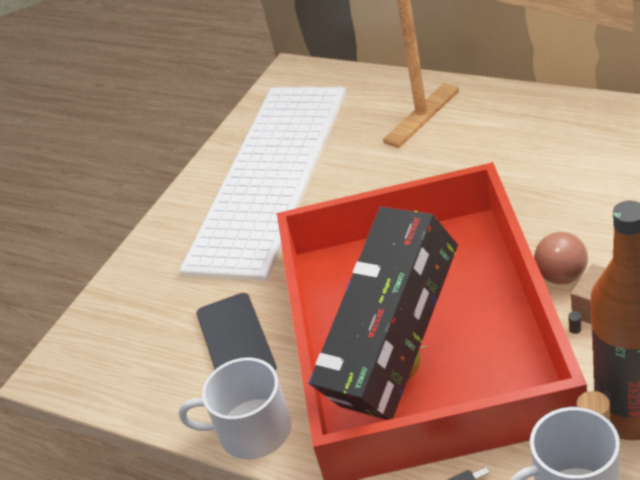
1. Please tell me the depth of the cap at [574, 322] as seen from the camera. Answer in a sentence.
The z-distance from the camera to the cap at [574, 322] is 1.29 m.
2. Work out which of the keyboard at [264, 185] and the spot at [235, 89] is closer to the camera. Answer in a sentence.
For the keyboard at [264, 185] versus the spot at [235, 89], closer to the camera is the keyboard at [264, 185].
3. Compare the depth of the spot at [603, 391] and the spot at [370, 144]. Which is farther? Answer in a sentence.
Measured from the camera, the farther of the spot at [603, 391] and the spot at [370, 144] is the spot at [370, 144].
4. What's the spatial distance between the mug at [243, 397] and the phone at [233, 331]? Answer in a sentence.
Going straight from the mug at [243, 397] to the phone at [233, 331] covers 0.12 m.
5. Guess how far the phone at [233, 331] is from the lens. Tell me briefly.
The phone at [233, 331] sits 1.41 m from the camera.
